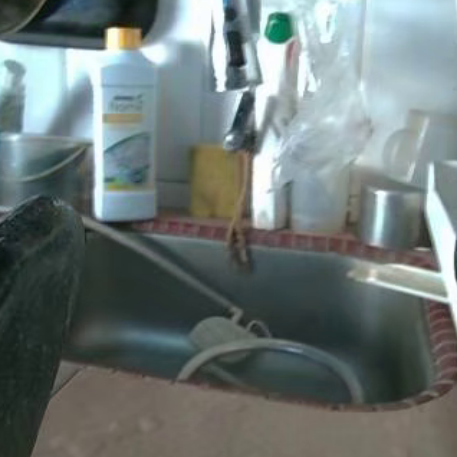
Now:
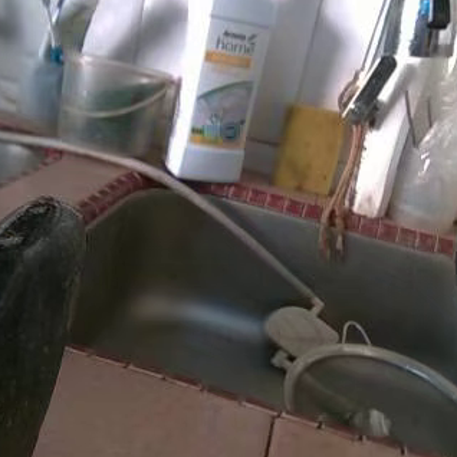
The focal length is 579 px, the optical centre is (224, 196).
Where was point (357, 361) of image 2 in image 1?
[261, 354]
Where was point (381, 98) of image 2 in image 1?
[256, 127]
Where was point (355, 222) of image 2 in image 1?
[256, 235]
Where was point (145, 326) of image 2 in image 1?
[93, 352]
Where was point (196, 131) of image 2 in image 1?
[108, 180]
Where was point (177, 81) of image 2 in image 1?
[91, 142]
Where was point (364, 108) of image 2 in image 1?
[238, 138]
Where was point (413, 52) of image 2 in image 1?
[228, 86]
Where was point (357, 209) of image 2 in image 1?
[256, 224]
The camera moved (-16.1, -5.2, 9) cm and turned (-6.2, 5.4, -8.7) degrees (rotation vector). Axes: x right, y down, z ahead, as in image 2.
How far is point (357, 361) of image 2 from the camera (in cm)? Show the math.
In image 1: (261, 354)
Lens distortion: small
Without the rotation = (261, 354) rotated by (6.2, -5.4, 8.7) degrees = (187, 288)
Disparity in x = 187 - 357 = -170 px
Pixels from centre = 187 - 224 = -37 px
Depth = (focal length × move right - pixels from centre × move ahead) / disparity = (579 × (-16.1) - (-37) × 9) / (-170) = (-9321.9 - (-333)) / (-170) = -8988.9 / (-170) = 52.9 cm
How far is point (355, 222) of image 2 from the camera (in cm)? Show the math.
In image 1: (256, 235)
Lens distortion: small
Without the rotation = (256, 235) rotated by (6.2, -5.4, 8.7) degrees = (200, 173)
Disparity in x = 200 - 355 = -155 px
Pixels from centre = 200 - 224 = -24 px
Depth = (focal length × move right - pixels from centre × move ahead) / disparity = (579 × (-16.1) - (-24) × 9) / (-155) = (-9321.9 - (-216)) / (-155) = -9105.9 / (-155) = 58.7 cm
